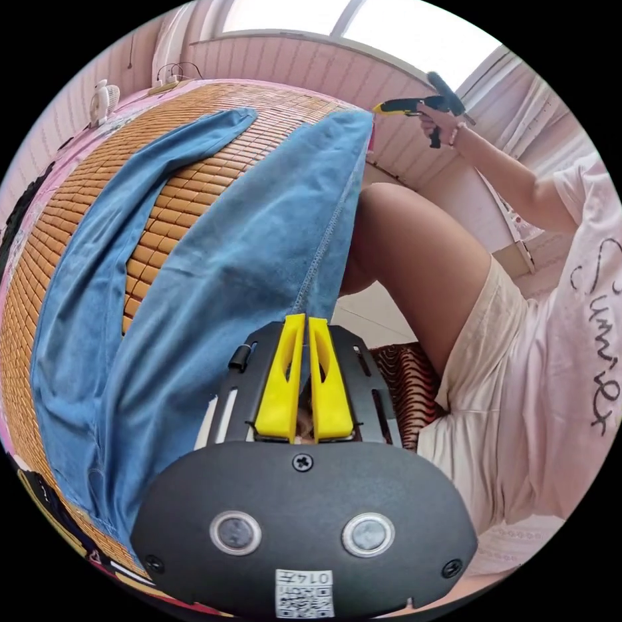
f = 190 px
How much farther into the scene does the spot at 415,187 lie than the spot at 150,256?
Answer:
Approx. 112.2 cm
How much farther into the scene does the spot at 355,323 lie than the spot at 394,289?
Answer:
Approx. 58.6 cm
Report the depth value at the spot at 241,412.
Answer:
Approx. 6.3 cm
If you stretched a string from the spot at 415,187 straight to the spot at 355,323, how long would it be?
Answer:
Approx. 144.4 cm
